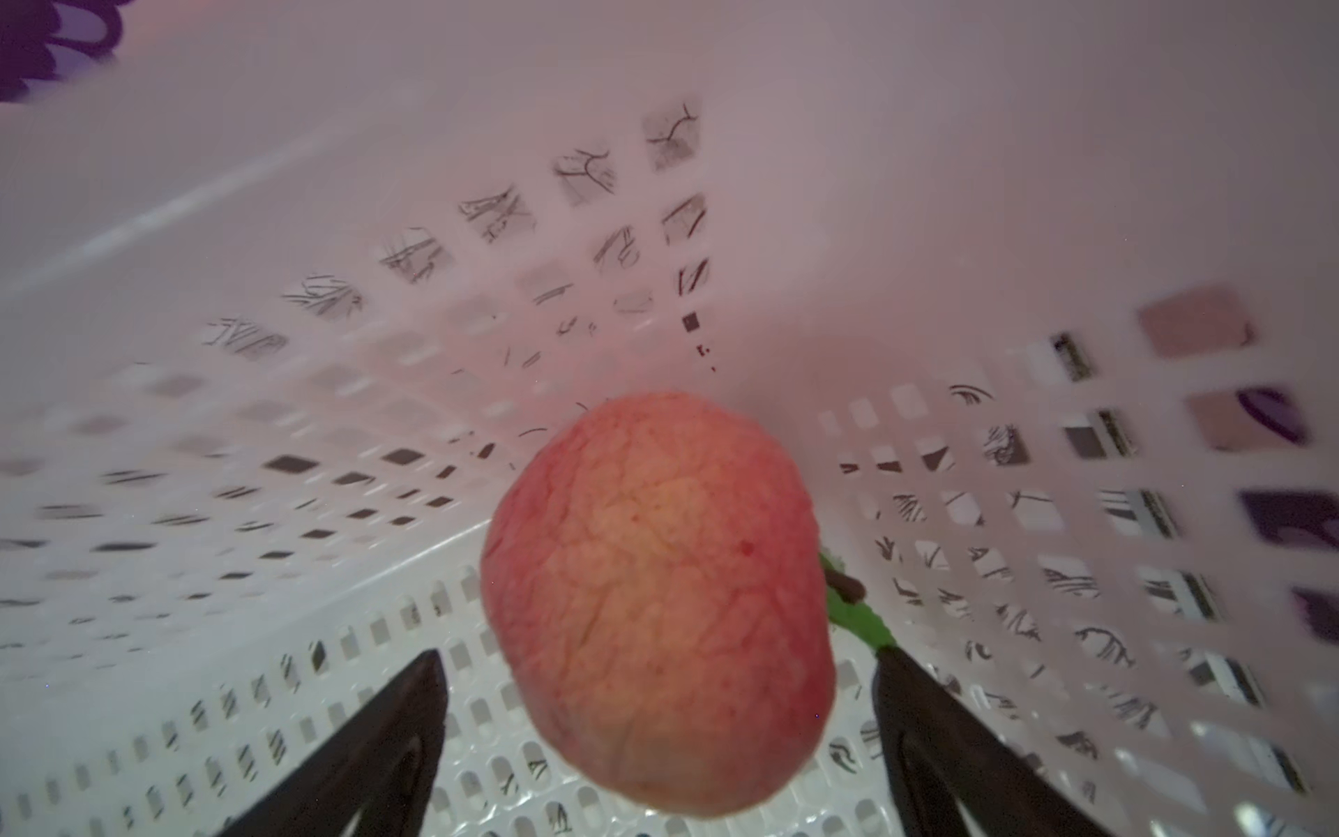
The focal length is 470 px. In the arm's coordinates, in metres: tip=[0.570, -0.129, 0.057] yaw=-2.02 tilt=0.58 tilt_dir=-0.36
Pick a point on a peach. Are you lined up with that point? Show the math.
Peach: pixel (657, 601)
Spot straight below the gripper: (661, 679)
Offset right in the picture ≈ 0.001 m
Offset up in the picture ≈ 0.021 m
Picture right, in the arm's axes = (cos(yaw), sin(yaw)) = (cos(-2.02), sin(-2.02)) = (-0.434, -0.901)
Picture up, in the arm's axes = (-sin(yaw), cos(yaw)) = (0.901, -0.434)
Move = offset right × picture right + offset up × picture up = 0.001 × (-0.434, -0.901) + 0.021 × (0.901, -0.434) = (0.018, -0.010) m
Target = tip + move = (0.570, -0.129) + (0.018, -0.010) = (0.588, -0.139) m
Length of the move = √(0.018² + (-0.010)²) = 0.021 m
Lined up (within 0.02 m)? 0.021 ≥ 0.02, so no
